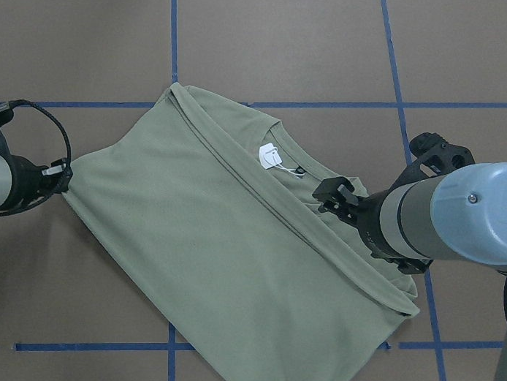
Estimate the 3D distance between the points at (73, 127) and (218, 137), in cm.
25.1
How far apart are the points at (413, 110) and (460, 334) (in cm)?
37.4
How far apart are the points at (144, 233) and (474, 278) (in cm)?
51.9
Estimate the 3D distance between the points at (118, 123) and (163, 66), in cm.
13.7
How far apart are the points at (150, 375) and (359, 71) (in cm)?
63.2
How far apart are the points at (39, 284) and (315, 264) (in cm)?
42.9
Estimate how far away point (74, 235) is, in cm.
81.6
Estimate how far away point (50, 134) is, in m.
0.882
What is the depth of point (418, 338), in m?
0.764
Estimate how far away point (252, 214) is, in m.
0.823
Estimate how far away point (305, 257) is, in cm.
79.8
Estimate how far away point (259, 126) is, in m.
0.880
